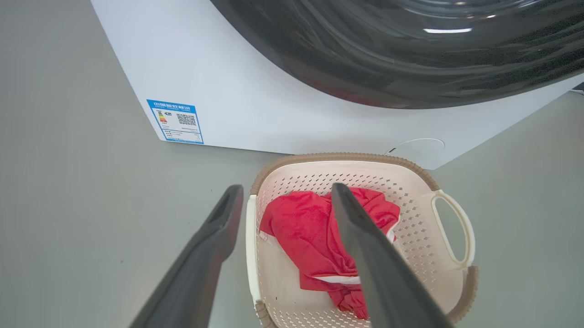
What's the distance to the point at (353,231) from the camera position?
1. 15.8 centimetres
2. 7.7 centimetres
2. 7.7 centimetres
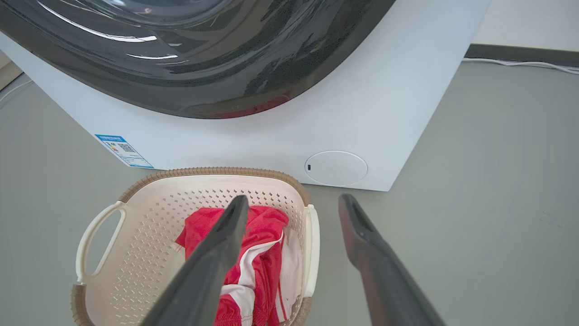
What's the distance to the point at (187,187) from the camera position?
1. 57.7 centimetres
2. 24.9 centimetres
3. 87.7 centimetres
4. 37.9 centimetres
4. 37.9 centimetres
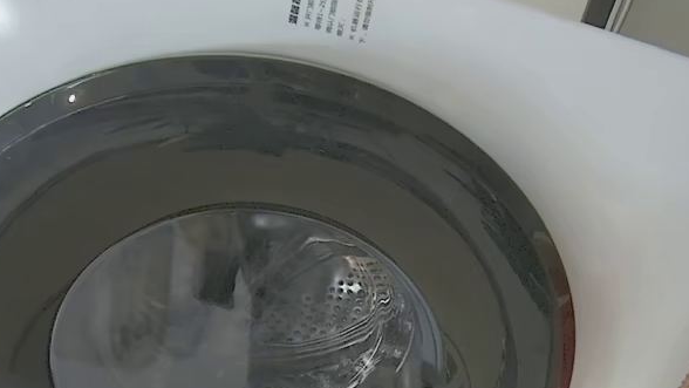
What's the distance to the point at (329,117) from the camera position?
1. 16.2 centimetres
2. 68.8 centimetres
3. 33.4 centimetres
3. 33.4 centimetres
